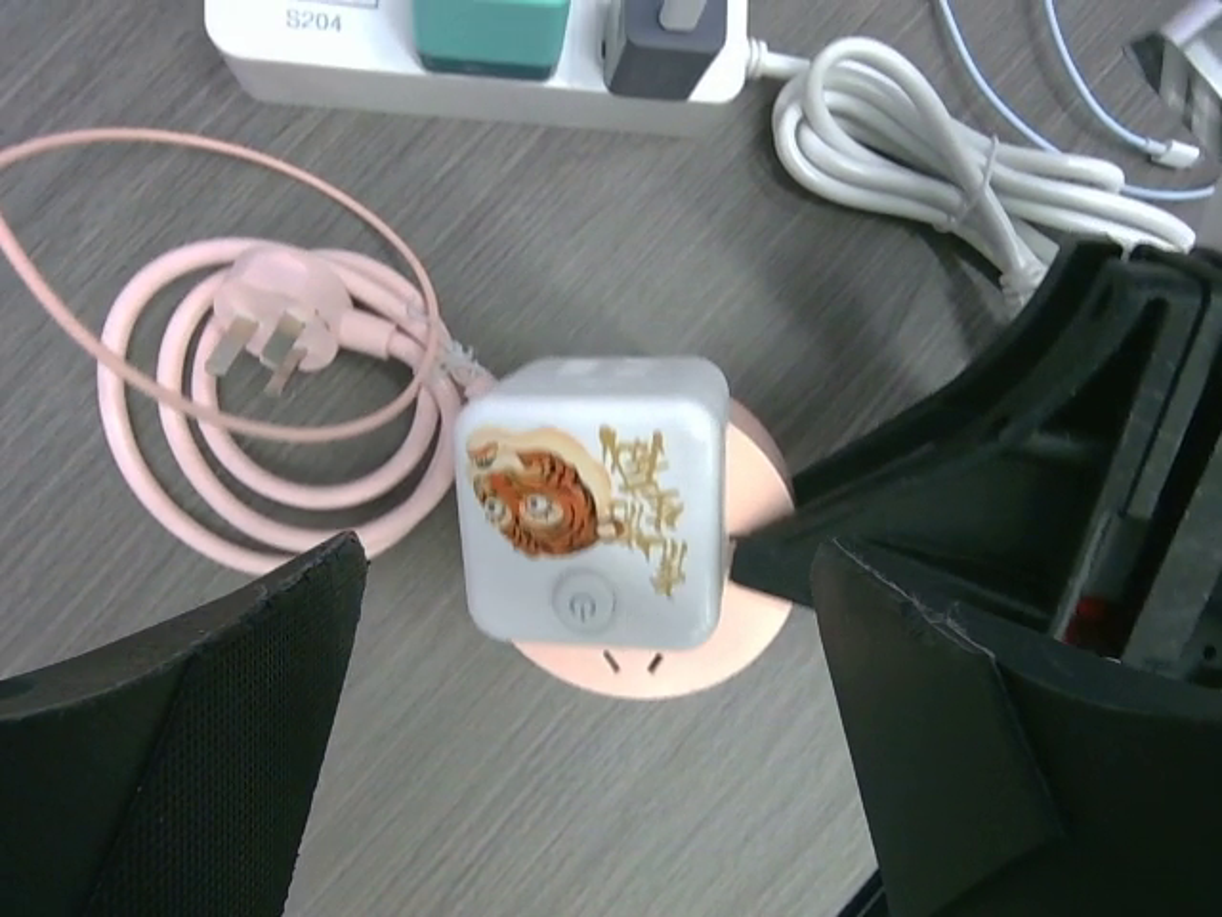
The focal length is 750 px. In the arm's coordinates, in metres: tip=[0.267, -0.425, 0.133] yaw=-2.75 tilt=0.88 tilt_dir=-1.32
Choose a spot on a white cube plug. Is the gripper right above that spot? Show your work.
White cube plug: pixel (596, 497)
Where the gripper would land: (592, 552)
Gap right in the picture ~ 0.000 m
Gap up in the picture ~ 0.011 m
Picture right, in the arm's axes = (cos(yaw), sin(yaw)) = (cos(-2.75), sin(-2.75)) = (-0.924, -0.382)
Picture up, in the arm's axes = (-sin(yaw), cos(yaw)) = (0.382, -0.924)
Move = gap right * picture right + gap up * picture up = 0.000 * (-0.924, -0.382) + 0.011 * (0.382, -0.924) = (0.004, -0.010) m
New position = tip + move = (0.267, -0.425) + (0.004, -0.010) = (0.271, -0.435) m
Length of the move = sqrt(0.004**2 + (-0.010)**2) = 0.011 m
Lined up (within 0.02 m)? 0.011 < 0.02, so yes
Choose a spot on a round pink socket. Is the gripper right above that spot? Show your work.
Round pink socket: pixel (659, 673)
Where the gripper would land: (592, 552)
Gap right in the picture ~ 0.031 m
Gap up in the picture ~ -0.046 m
Picture right, in the arm's axes = (cos(yaw), sin(yaw)) = (cos(-2.75), sin(-2.75)) = (-0.924, -0.382)
Picture up, in the arm's axes = (-sin(yaw), cos(yaw)) = (0.382, -0.924)
Move = gap right * picture right + gap up * picture up = 0.031 * (-0.924, -0.382) + (-0.046) * (0.382, -0.924) = (-0.046, 0.031) m
New position = tip + move = (0.267, -0.425) + (-0.046, 0.031) = (0.221, -0.394) m
Length of the move = sqrt((-0.046)**2 + 0.031**2) = 0.055 m
Lined up (within 0.02 m)? 0.055 >= 0.02, so no
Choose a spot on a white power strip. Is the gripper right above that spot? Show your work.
White power strip: pixel (363, 83)
Where the gripper would land: (592, 552)
Gap right in the picture ~ -0.057 m
Gap up in the picture ~ 0.132 m
Picture right, in the arm's axes = (cos(yaw), sin(yaw)) = (cos(-2.75), sin(-2.75)) = (-0.924, -0.382)
Picture up, in the arm's axes = (-sin(yaw), cos(yaw)) = (0.382, -0.924)
Move = gap right * picture right + gap up * picture up = -0.057 * (-0.924, -0.382) + 0.132 * (0.382, -0.924) = (0.103, -0.100) m
New position = tip + move = (0.267, -0.425) + (0.103, -0.100) = (0.370, -0.525) m
Length of the move = sqrt(0.103**2 + (-0.100)**2) = 0.144 m
Lined up (within 0.02 m)? 0.144 >= 0.02, so no
